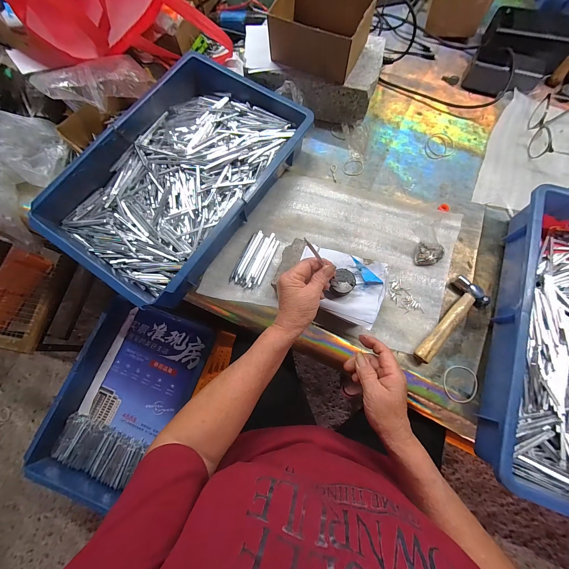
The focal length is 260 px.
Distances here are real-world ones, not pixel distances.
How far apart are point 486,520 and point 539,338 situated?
75.1cm

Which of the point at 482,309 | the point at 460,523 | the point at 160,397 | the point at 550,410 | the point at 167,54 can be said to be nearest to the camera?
the point at 460,523

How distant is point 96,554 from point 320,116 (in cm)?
65.6

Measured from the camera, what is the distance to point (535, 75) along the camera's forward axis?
0.476 metres

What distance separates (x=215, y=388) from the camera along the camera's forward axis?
310 mm

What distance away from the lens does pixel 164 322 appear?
0.686 metres

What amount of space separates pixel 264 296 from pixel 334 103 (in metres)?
0.390

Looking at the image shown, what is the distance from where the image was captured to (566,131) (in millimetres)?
494

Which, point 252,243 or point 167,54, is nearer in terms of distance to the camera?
point 252,243

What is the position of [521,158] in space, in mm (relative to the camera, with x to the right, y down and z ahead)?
(448, -238, 482)

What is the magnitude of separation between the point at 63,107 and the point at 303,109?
0.496 meters

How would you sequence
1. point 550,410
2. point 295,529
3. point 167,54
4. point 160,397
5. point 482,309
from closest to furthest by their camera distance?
point 295,529, point 550,410, point 482,309, point 167,54, point 160,397

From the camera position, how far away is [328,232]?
453mm

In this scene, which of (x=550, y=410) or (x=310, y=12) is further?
(x=310, y=12)

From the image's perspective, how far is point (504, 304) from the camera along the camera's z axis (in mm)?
400

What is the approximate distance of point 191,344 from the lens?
671 mm

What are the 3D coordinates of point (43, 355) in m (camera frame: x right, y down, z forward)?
(-0.832, 0.246, 0.882)

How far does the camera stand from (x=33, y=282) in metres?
0.920

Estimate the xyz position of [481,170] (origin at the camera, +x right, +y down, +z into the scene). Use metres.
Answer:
(0.372, -0.216, 0.481)

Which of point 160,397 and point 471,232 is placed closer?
point 471,232

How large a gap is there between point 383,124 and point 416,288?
0.342 meters

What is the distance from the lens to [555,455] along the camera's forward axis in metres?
0.324

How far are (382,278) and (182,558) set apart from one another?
0.363 m
